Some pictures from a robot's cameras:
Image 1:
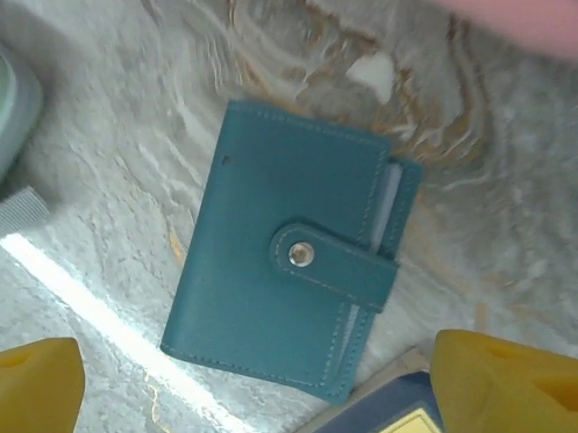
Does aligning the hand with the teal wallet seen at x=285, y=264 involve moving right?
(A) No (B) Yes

B

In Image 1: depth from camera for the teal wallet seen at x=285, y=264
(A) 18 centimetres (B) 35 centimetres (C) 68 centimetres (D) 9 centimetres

A

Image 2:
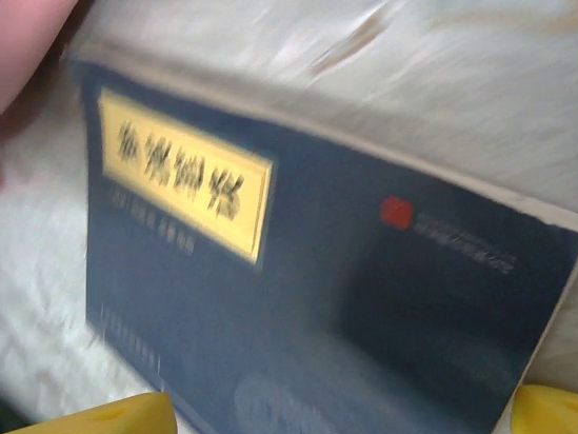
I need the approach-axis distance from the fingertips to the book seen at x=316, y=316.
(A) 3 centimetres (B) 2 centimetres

A

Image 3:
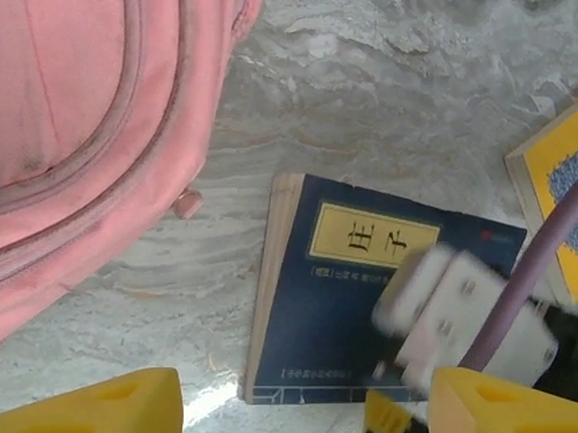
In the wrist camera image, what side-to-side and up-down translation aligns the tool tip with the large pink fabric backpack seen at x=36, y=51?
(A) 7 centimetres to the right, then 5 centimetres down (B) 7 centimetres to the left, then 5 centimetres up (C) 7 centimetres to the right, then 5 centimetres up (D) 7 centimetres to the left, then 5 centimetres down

B

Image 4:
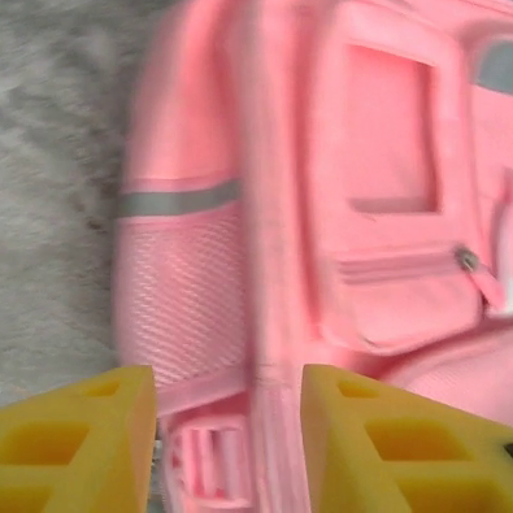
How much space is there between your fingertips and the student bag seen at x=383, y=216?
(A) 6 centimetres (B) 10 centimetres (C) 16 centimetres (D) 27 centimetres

C

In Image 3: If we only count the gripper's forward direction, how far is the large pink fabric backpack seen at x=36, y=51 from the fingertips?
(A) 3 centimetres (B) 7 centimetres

B

